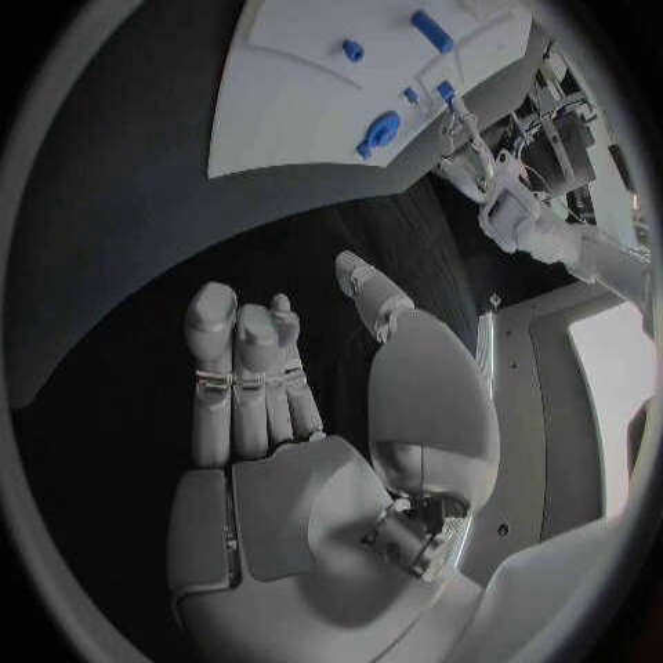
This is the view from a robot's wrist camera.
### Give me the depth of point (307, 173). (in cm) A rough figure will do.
around 25 centimeters

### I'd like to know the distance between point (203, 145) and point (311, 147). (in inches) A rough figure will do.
around 5 inches

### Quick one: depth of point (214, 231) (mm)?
around 225 millimeters

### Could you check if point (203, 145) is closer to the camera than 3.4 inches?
nope

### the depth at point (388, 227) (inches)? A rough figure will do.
around 44 inches

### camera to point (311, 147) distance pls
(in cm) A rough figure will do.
around 19 centimeters

